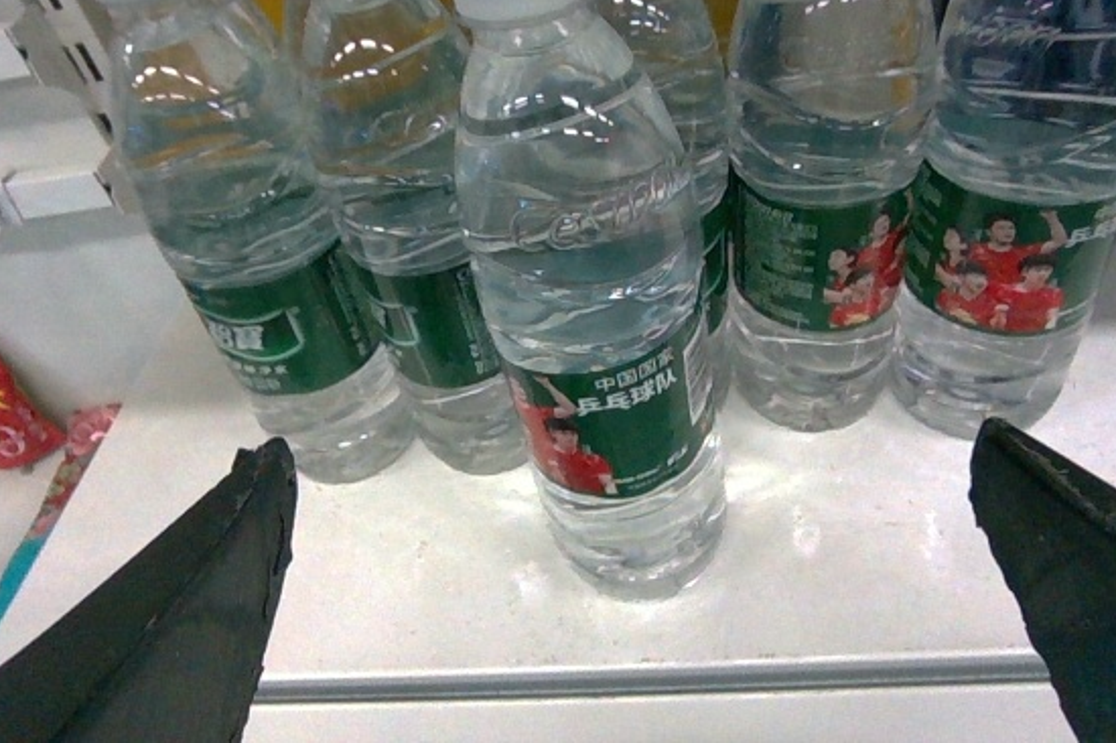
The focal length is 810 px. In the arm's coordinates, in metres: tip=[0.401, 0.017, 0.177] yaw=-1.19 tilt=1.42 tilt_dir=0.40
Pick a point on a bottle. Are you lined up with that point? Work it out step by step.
Bottle: at (581, 220)
Where the gripper would land if lowered vertically: below the picture
Error right in the picture: about -0.007 m
Error up in the picture: about 0.088 m
Picture right, in the arm's axes = (cos(yaw), sin(yaw)) = (cos(-1.19), sin(-1.19)) = (0.372, -0.928)
Picture up, in the arm's axes = (-sin(yaw), cos(yaw)) = (0.928, 0.372)
Move = error right * picture right + error up * picture up = -0.007 * (0.372, -0.928) + 0.088 * (0.928, 0.372) = (0.079, 0.039) m
Goal = tip + move = (0.401, 0.017) + (0.079, 0.039) = (0.480, 0.056) m
Distance to move = sqrt(0.079^2 + 0.039^2) = 0.088 m
Lined up (within 0.02 m)? 0.088 >= 0.02, so no
